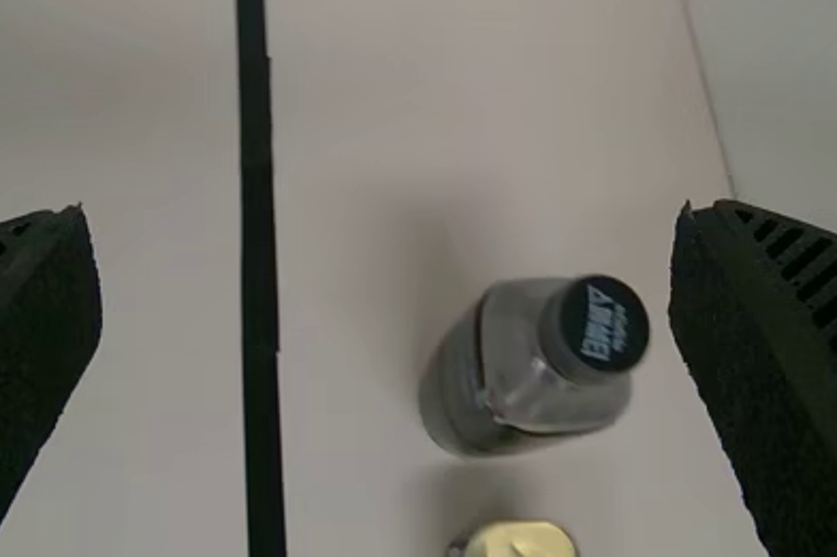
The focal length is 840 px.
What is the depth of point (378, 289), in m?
0.467
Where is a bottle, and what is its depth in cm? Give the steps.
Location: (526, 378)
Edge pixels: (514, 281), (552, 438)
Span in pixels = sqrt((552 - 514)^2 + (438 - 281)^2) = 162 px
True span: about 6.5 cm
Distance from the camera = focal length * true span / span in pixels = 840 * 6.5 / 162 = 33.7 cm
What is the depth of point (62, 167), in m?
0.446
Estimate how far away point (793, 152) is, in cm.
51.6
